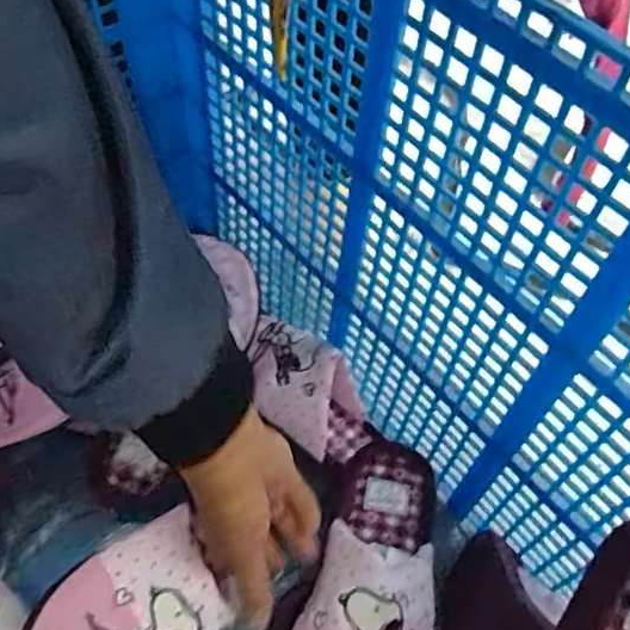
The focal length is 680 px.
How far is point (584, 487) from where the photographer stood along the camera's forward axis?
0.44 meters

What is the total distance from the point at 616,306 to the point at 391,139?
0.533 feet

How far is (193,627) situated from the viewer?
1.600 feet

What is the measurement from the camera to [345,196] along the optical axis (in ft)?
1.59

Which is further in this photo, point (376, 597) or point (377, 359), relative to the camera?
point (377, 359)

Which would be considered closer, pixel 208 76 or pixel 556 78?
pixel 556 78

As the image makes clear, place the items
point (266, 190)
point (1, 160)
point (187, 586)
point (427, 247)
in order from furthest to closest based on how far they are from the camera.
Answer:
point (266, 190)
point (187, 586)
point (427, 247)
point (1, 160)

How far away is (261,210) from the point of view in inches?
23.60

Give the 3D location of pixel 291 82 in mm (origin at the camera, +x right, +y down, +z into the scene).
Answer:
(-15, -159, 460)

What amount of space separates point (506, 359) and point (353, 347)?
0.19 m

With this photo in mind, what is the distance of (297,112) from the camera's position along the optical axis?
472mm

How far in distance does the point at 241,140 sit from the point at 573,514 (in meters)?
0.38

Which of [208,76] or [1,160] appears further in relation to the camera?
[208,76]

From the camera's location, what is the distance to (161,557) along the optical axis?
50.7 centimetres

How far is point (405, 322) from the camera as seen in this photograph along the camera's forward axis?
0.51 meters

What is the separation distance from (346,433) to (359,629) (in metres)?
0.19

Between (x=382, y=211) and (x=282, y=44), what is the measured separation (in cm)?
12.9

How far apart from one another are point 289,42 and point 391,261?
0.534ft

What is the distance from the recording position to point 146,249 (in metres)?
0.31

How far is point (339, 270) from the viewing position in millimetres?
549

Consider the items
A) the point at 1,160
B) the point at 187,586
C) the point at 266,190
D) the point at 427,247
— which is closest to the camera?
the point at 1,160

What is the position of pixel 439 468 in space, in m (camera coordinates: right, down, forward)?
(0.107, 0.130, 0.585)

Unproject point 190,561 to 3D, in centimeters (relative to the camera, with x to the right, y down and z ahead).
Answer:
(-9.0, 17.9, 50.3)
